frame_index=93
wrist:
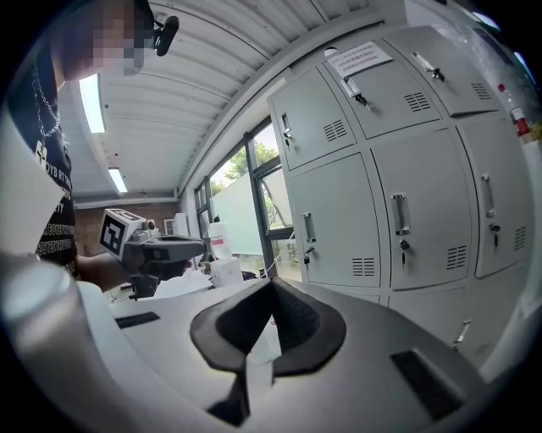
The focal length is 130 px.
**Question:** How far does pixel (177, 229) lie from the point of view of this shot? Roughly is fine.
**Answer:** about 10 feet

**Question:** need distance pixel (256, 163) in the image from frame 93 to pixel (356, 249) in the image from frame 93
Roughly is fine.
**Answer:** about 6 feet

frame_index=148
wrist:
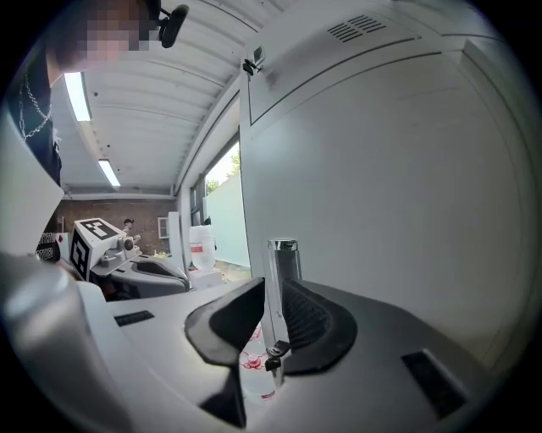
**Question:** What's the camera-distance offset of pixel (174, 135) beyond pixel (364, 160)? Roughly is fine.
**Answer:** about 5 feet

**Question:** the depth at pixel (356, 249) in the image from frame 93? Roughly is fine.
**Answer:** about 1 foot

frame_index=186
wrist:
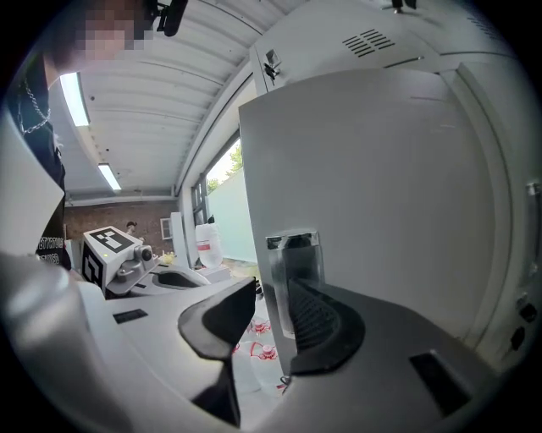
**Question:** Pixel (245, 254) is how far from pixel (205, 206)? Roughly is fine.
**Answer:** about 5 feet

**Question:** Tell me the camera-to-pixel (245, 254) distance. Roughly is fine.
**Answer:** about 6 feet

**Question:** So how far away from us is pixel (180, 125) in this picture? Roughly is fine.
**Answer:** about 5 feet

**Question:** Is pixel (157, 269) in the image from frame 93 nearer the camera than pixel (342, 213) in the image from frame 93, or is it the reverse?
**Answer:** pixel (157, 269) in the image from frame 93

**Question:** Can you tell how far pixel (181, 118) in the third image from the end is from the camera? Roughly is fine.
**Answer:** about 5 feet

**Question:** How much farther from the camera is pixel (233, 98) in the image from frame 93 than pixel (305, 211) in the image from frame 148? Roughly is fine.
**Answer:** 4 feet

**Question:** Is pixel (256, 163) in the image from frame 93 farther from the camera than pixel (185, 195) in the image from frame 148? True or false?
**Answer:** false

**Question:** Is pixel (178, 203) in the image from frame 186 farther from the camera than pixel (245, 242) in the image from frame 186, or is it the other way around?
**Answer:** pixel (178, 203) in the image from frame 186

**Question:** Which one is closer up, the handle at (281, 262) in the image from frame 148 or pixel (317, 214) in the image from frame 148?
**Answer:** pixel (317, 214) in the image from frame 148

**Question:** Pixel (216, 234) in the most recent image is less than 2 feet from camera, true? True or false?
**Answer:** false

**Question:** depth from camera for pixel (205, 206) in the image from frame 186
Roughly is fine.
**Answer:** about 9 feet

